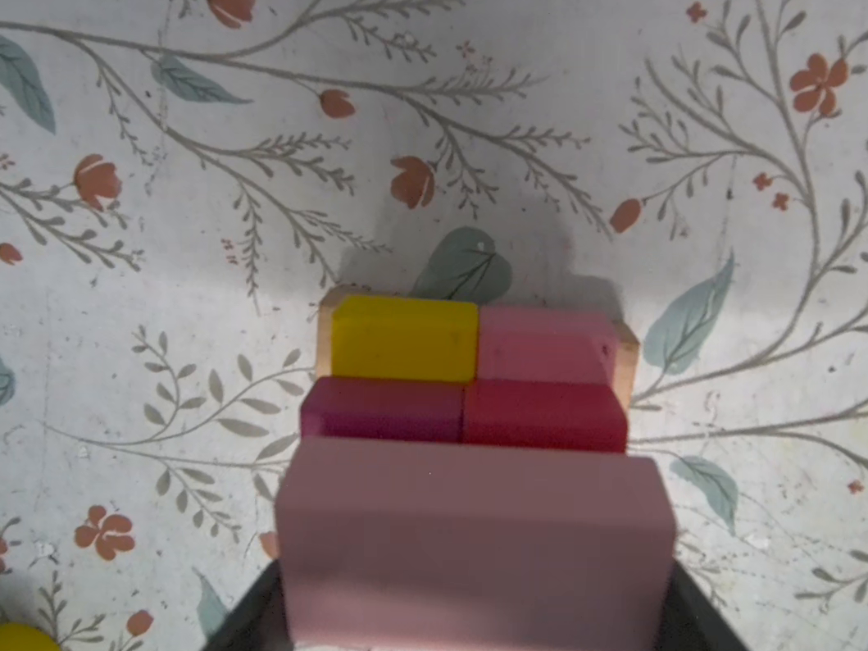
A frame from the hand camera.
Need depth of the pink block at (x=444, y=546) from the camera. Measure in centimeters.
8.4 cm
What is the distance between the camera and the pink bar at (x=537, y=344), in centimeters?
11.2 cm
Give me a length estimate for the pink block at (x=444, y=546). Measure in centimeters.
6.0 cm
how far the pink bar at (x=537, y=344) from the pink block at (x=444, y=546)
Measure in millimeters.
41 mm
